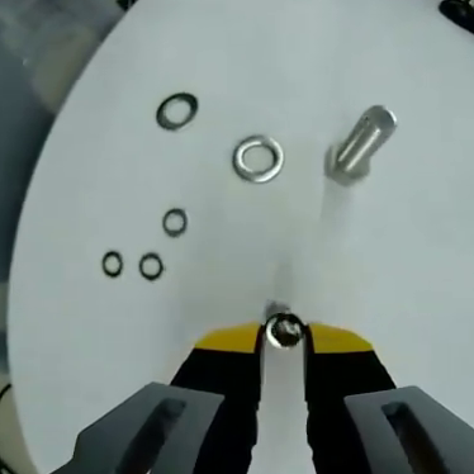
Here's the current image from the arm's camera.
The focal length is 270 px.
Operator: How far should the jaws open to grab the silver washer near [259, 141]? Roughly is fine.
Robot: 3 cm
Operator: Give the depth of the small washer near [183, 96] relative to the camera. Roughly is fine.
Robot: 19 cm
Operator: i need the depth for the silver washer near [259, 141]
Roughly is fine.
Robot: 19 cm
